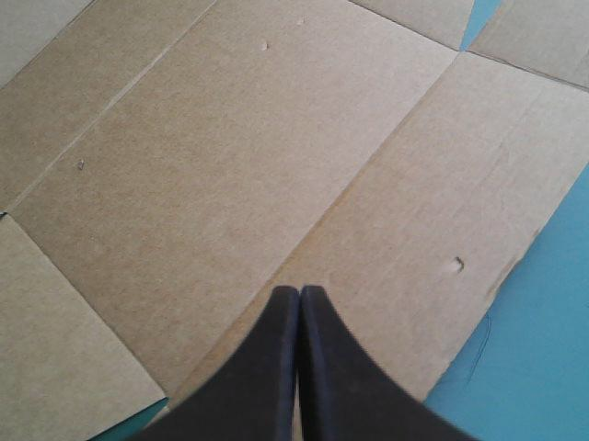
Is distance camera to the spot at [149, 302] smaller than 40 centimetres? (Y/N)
Y
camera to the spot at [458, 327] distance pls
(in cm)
roughly 24.9 centimetres
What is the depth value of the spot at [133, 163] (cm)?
roughly 33.2 centimetres
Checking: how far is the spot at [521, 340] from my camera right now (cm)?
roughly 25.0 centimetres
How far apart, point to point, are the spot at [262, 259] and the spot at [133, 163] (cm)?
roughly 12.6 centimetres
